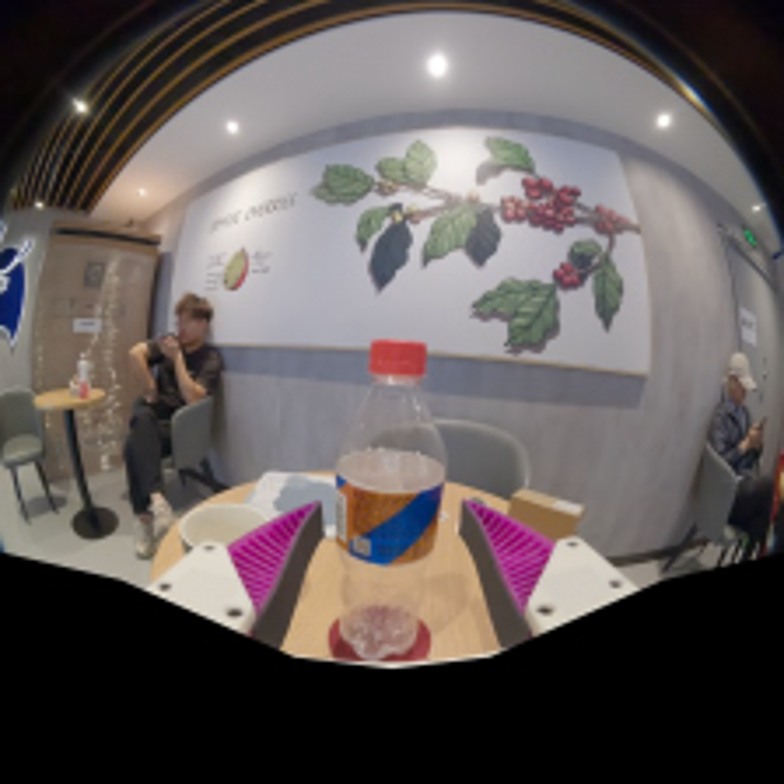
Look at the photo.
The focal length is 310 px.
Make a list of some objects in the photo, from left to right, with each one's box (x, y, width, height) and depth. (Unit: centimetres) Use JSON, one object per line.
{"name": "round wooden table", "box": [150, 483, 358, 179], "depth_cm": 25.2}
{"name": "gray chair", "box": [164, 396, 64, 94], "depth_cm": 143.1}
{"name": "white bowl", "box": [178, 504, 88, 46], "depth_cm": 23.1}
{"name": "white paper napkin", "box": [245, 472, 91, 67], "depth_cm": 47.1}
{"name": "botanical wall picture", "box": [312, 136, 328, 218], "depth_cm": 123.0}
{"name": "plastic bottle with red cap", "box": [336, 340, 112, 322], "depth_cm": 14.4}
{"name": "gray chair", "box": [371, 420, 157, 77], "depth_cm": 111.0}
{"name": "brown cardboard box", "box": [508, 490, 76, 49], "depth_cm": 32.6}

